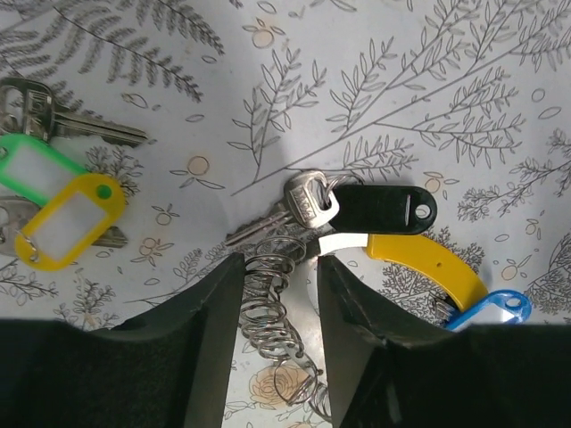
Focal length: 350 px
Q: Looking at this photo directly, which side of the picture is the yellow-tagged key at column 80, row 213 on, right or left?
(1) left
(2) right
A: 1
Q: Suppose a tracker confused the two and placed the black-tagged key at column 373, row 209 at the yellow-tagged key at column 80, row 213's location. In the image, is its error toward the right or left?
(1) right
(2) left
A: 2
